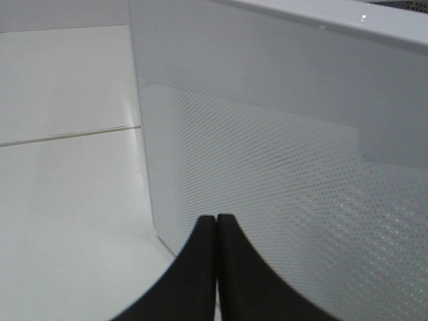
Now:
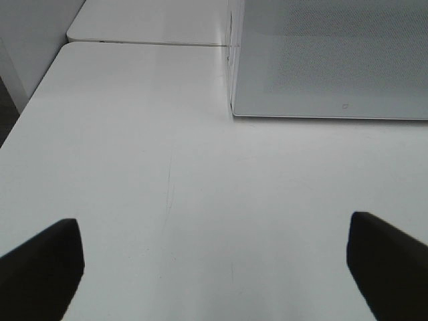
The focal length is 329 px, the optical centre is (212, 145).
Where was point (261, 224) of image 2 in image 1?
out of view
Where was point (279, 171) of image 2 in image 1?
out of view
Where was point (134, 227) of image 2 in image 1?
out of view
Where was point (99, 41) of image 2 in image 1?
out of view
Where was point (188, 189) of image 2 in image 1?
out of view
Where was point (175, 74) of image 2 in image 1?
[72, 182]
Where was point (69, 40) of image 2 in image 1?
out of view
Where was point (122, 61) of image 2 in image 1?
out of view
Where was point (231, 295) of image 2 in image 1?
out of view
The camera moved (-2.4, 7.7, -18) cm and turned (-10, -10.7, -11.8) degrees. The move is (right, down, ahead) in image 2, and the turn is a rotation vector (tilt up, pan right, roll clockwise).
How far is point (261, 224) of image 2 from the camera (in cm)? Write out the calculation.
Same point in image 1: out of view, so can't triangulate
Depth: about 41.7 cm
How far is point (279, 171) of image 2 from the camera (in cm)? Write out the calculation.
Same point in image 1: out of view, so can't triangulate
Depth: about 47.4 cm
